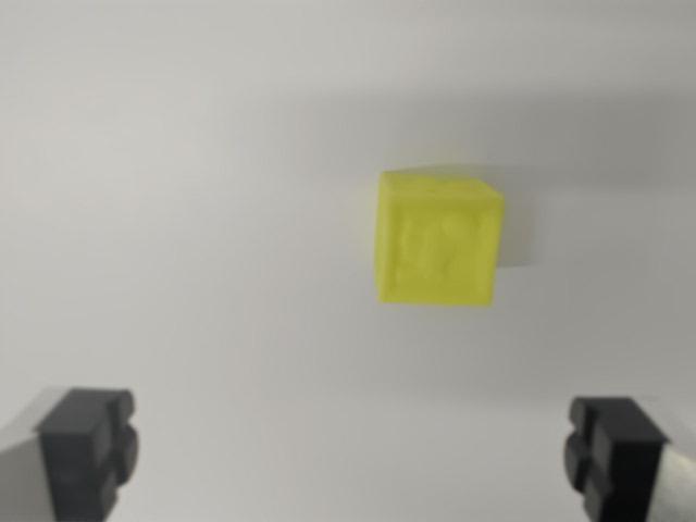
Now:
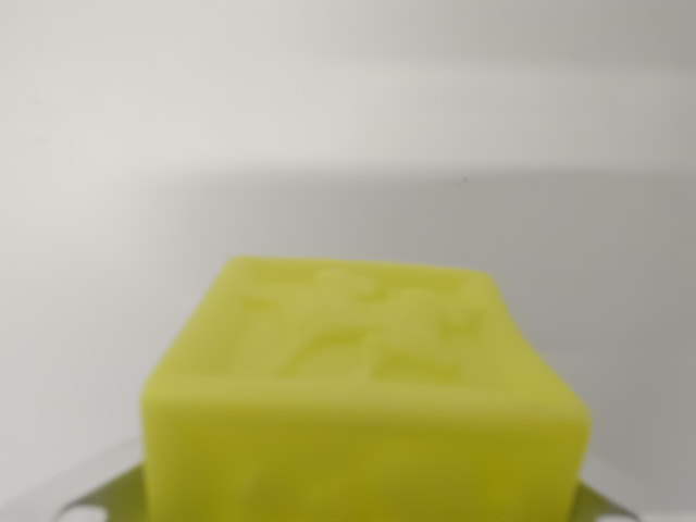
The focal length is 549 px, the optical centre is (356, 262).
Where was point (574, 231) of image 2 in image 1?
[554, 185]
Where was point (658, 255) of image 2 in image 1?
[604, 198]
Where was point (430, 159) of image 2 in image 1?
[468, 144]
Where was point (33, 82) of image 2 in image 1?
[239, 104]
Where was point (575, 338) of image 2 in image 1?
[556, 251]
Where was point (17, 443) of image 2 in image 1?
[213, 326]
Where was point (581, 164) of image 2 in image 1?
[557, 145]
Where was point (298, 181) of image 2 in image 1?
[390, 159]
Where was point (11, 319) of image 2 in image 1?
[216, 247]
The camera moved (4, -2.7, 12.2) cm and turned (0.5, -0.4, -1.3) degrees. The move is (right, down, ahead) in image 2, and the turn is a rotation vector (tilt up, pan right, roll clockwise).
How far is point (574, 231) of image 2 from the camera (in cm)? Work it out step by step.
Match in image 1: (554, 185)
Lens distortion: small
Without the rotation = (554, 185) rotated by (-0.5, 0.4, 1.3) degrees = (560, 194)
Parallax in y = 194 - 231 = -37 px
Pixels from centre = 194 - 262 = -68 px
Depth = (focal length * move down - pixels from centre * move ahead) / parallax = (549 * (-2.7) - (-68) * 12.2) / (-37) = (-1482.3 - (-829.6)) / (-37) = -652.7 / (-37) = 17.6 cm
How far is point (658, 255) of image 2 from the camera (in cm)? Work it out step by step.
Match in image 1: (604, 198)
Lens distortion: small
Without the rotation = (604, 198) rotated by (-0.5, 0.4, 1.3) degrees = (610, 208)
Parallax in x = 610 - 658 = -48 px
Pixels from centre = 610 - 356 = 254 px
Depth = (focal length * move right - pixels from centre * move ahead) / parallax = (549 * 4 - 254 * 12.2) / (-48) = (2196 - 3098.8) / (-48) = -902.8 / (-48) = 18.8 cm
